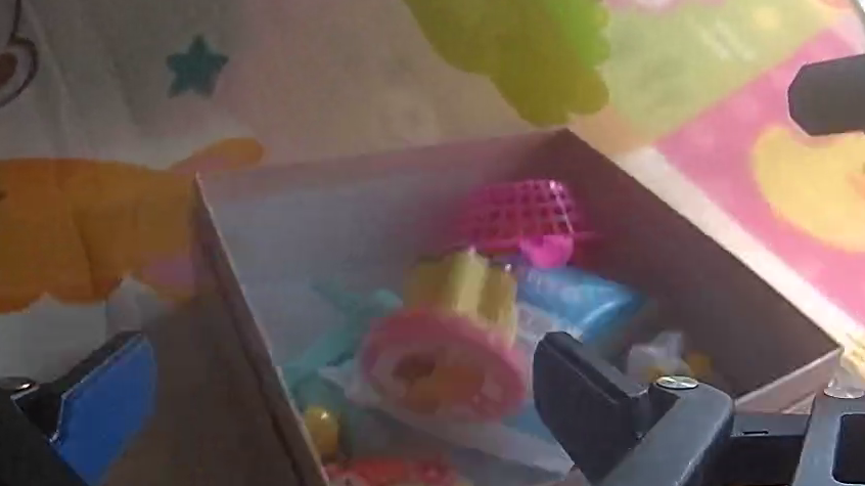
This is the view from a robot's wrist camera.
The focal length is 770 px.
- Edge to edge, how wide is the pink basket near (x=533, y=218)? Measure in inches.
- Just about 2.5 inches.
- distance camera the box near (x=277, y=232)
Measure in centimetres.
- Approximately 35.5 centimetres.
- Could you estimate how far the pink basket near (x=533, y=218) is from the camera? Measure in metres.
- Roughly 0.344 metres from the viewpoint.
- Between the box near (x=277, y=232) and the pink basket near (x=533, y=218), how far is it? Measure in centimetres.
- Around 11.9 centimetres.
